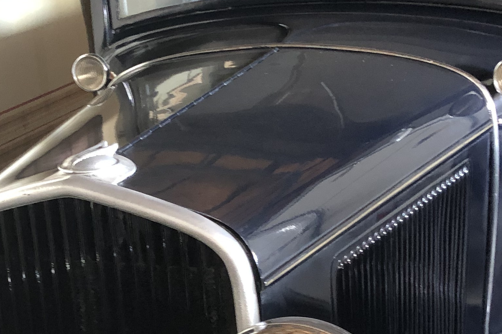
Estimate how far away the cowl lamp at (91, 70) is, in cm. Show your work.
Edge pixels: (71, 72), (110, 72)
Real size ≈ 10.2 cm
Apparent size = 110 - 71 = 39 px
Focal length ≈ 1060 px
Distance from the camera = focal length * real size / apparent size = 1060 * 10.2 / 39 = 277.2 cm
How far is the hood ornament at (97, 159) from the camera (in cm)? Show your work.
Edge pixels: (65, 159), (134, 173)
Real size ≈ 10.4 cm
Apparent size = sqrt((134 - 65)^2 + (173 - 159)^2) = 70 px
Distance from the camera = focal length * real size / apparent size = 1060 * 10.4 / 70 = 157.5 cm
